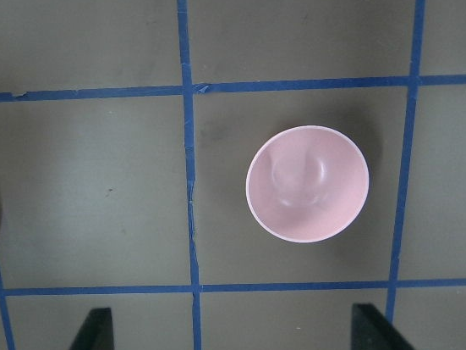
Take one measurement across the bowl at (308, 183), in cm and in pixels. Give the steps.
Real size: about 12.1 cm
Edge pixels: (245, 184), (369, 184)
Apparent size = 369 - 245 = 124 px
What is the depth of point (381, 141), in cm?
43.0
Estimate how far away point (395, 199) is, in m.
0.447
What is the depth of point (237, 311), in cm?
49.0
